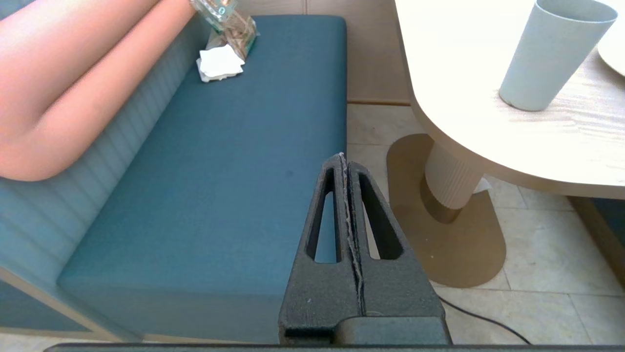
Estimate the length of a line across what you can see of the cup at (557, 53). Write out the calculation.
Actual span ≈ 7.4 cm
Endpoints: (524, 28), (577, 69)
Span in the image = √((577 - 524)² + (69 - 28)²) = 67 px
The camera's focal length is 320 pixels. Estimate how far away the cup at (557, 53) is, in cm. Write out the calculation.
Depth = focal length × actual span / span in the image = 320 × 7.4 / 67 = 35.3 cm
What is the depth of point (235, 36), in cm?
103.9
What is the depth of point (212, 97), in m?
0.945
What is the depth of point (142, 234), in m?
0.639
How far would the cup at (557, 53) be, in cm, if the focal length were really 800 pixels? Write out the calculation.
Depth = focal length × actual span / span in the image = 800 × 7.4 / 67 = 88.4 cm
